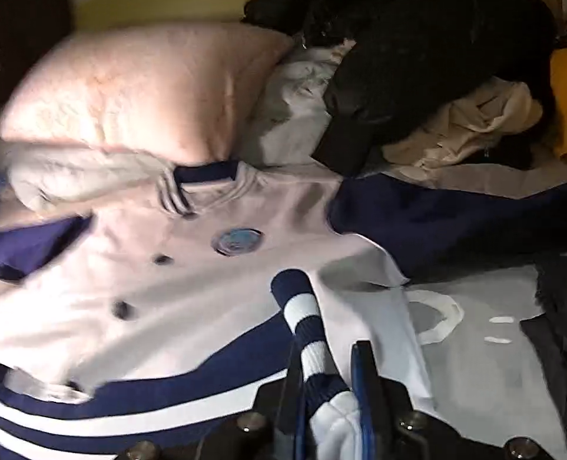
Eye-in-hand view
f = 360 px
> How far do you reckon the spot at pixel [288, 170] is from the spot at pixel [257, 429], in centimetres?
Roughly 56.4 centimetres in a straight line.
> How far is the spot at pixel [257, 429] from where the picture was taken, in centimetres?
Roughly 7.2 centimetres.
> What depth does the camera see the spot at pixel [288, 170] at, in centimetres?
Around 61.6 centimetres.
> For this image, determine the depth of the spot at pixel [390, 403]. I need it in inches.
Close to 3.2 inches.
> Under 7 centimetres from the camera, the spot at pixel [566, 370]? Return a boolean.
False
